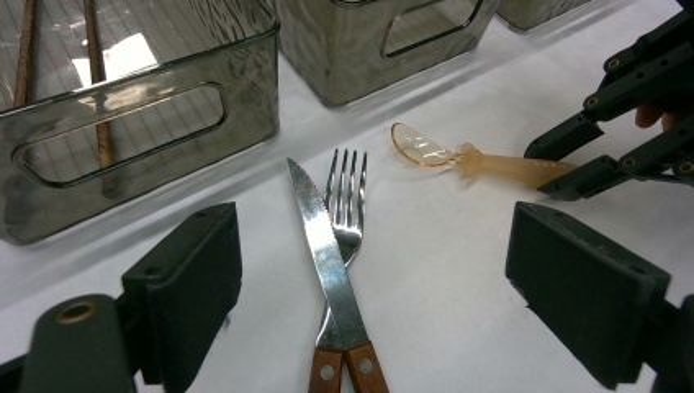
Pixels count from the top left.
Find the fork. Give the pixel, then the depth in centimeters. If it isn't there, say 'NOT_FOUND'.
(349, 203), 20.6 cm
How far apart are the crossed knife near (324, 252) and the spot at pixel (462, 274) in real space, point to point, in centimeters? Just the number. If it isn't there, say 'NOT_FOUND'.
7.6
